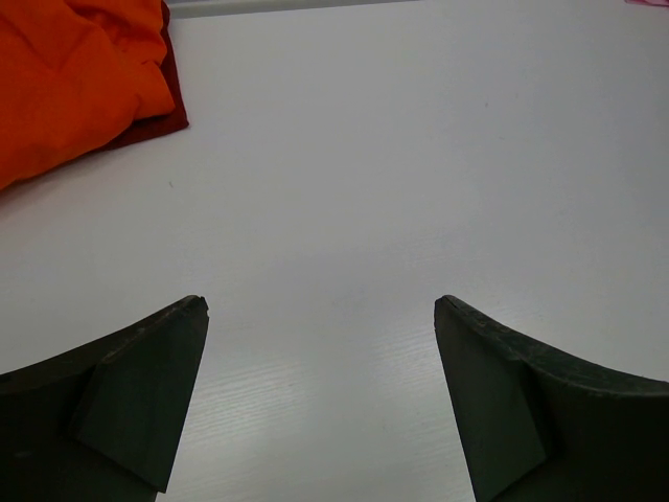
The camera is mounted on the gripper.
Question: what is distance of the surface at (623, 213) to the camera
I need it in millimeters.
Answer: It's 429 millimeters away.

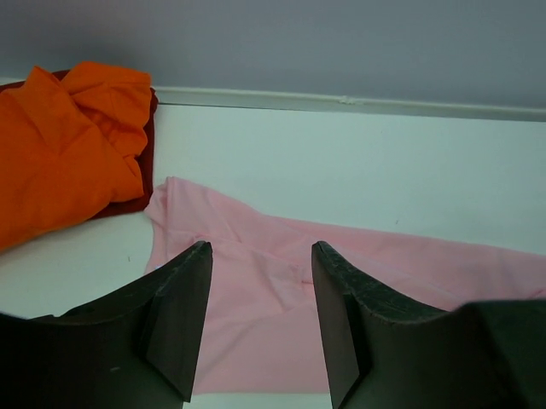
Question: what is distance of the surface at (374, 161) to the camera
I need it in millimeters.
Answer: It's 512 millimeters away.

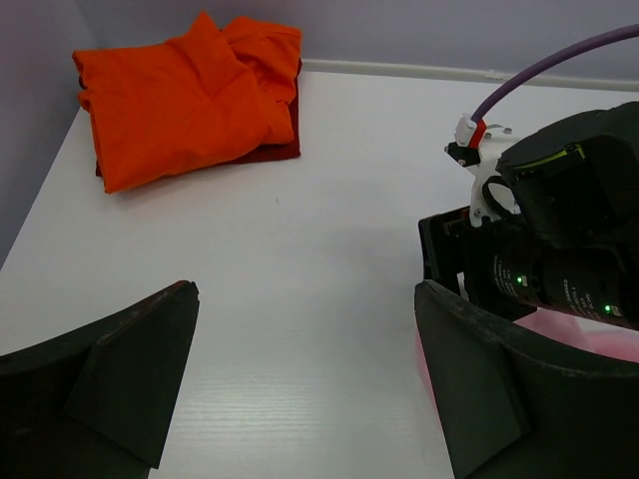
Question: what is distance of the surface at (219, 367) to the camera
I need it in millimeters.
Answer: It's 363 millimeters away.

